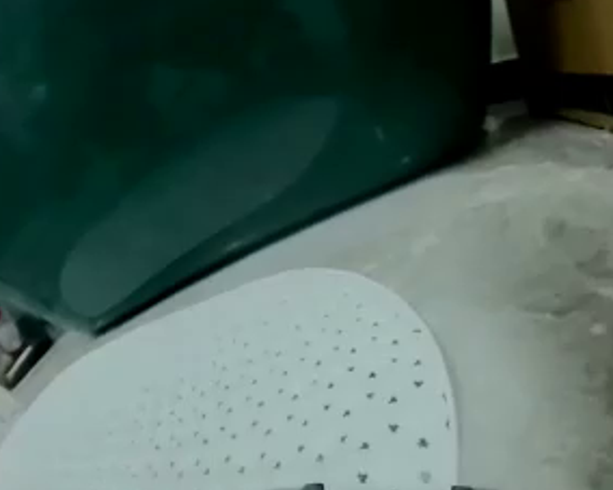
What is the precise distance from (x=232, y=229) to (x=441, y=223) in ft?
0.863

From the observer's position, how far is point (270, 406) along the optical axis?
0.487 ft

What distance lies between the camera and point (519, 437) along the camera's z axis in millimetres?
92

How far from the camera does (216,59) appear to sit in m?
0.332

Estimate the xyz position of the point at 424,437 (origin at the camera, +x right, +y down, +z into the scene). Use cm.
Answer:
(4.3, 7.3, 10.4)

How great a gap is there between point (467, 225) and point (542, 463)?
20.3cm

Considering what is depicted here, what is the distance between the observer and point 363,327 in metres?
0.163

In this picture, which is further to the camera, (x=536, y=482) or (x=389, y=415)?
(x=389, y=415)

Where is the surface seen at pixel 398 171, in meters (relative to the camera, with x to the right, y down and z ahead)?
(0.110, -0.094, 0.404)

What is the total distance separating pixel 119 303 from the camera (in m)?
0.485

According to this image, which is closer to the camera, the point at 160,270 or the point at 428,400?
the point at 428,400

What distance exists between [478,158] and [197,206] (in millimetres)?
352

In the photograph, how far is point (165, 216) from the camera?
41.7cm

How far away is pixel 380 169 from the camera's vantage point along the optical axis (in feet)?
1.314

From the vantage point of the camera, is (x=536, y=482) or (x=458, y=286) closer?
(x=536, y=482)

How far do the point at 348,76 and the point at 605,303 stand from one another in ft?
1.051

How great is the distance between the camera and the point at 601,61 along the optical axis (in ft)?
0.972
